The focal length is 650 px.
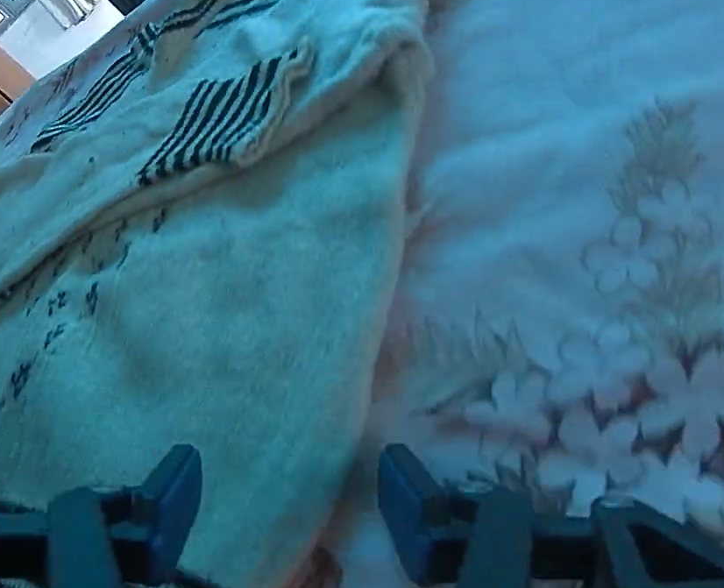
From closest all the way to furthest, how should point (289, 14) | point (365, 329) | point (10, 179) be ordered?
point (365, 329)
point (289, 14)
point (10, 179)

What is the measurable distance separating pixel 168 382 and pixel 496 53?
17.9 centimetres

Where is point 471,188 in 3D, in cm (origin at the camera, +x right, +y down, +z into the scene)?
(3.6, -3.4, 21.0)

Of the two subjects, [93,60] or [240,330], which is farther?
[93,60]

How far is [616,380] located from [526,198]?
0.226ft

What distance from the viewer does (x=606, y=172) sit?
0.182m

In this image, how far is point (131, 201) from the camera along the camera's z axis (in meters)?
0.321

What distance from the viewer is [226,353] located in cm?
22.7

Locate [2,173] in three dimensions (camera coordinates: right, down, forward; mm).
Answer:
(-309, -107, 498)

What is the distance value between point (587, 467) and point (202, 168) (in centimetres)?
21.9

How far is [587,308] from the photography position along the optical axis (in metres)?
0.164

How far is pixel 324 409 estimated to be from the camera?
0.617 feet

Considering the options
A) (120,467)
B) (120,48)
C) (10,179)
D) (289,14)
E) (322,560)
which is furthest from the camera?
(120,48)

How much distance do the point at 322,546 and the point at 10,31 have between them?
4618 mm

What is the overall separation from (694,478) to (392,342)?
3.88 inches

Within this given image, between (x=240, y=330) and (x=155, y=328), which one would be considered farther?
(x=155, y=328)

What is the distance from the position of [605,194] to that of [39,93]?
0.673 metres

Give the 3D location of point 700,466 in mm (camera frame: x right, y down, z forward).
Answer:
(75, 37, 126)

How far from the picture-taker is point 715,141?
0.164 meters

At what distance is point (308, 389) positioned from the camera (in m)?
0.196

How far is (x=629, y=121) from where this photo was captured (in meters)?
0.186

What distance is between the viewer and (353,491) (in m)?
0.172

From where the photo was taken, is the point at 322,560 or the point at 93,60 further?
the point at 93,60
